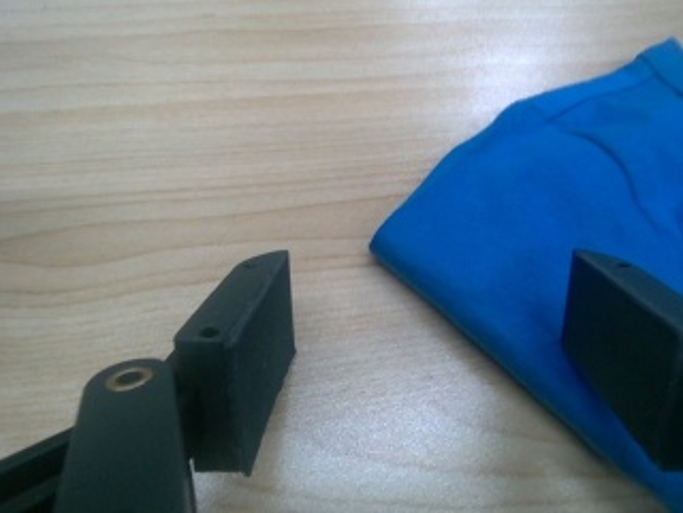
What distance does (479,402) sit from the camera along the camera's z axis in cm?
10.2

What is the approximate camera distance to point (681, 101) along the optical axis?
5.89 inches

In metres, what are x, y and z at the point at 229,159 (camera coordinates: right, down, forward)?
(-0.032, -0.028, 0.135)

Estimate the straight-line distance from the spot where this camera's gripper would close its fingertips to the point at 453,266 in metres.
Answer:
0.02

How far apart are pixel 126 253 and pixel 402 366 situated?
72mm

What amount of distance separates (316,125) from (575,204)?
0.08 metres

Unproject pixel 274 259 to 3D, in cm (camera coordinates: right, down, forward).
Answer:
(-1.3, 0.1, 9.1)

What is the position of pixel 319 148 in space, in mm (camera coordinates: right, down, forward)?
(-6, -32, 139)

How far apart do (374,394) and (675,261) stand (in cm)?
8.1

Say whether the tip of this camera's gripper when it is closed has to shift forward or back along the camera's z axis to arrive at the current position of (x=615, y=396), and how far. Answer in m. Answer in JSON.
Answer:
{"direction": "back", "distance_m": 0.038}

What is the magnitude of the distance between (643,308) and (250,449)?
6.4 centimetres

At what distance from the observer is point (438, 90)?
156mm

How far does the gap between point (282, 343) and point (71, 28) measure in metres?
0.14

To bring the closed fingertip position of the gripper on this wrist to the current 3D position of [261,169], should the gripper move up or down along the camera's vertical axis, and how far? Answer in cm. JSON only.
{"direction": "up", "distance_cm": 3.2}

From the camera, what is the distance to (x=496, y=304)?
96 millimetres

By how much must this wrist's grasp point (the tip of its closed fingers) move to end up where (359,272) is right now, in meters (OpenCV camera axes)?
(-0.014, -0.003, 0.006)

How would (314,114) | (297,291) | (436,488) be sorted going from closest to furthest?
(436,488) < (297,291) < (314,114)

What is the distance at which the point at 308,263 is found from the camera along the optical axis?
11.9 centimetres

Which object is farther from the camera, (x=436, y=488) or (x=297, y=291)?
(x=297, y=291)

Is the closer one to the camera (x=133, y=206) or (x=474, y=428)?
(x=474, y=428)

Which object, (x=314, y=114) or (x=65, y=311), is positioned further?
(x=314, y=114)

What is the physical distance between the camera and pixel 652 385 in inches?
2.59

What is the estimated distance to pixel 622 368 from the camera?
0.239ft

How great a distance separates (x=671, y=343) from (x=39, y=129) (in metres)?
0.16

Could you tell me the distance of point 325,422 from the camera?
99 millimetres

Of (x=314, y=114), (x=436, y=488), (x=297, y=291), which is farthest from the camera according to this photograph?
(x=314, y=114)

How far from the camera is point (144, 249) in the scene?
11.9 cm
